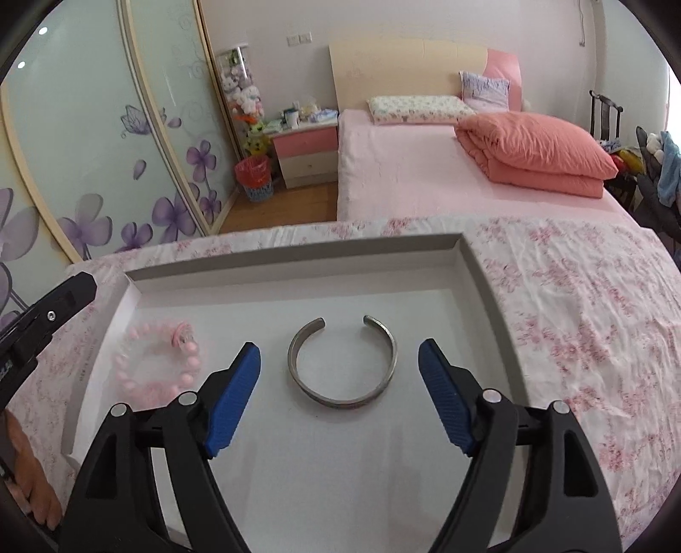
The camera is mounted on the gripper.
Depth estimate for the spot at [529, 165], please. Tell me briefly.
27.9 inches from the camera.
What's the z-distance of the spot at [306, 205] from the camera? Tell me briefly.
The depth is 65.4 inches.
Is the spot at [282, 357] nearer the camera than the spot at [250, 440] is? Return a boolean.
false
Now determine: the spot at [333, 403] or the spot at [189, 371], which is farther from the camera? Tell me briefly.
Looks like the spot at [189, 371].
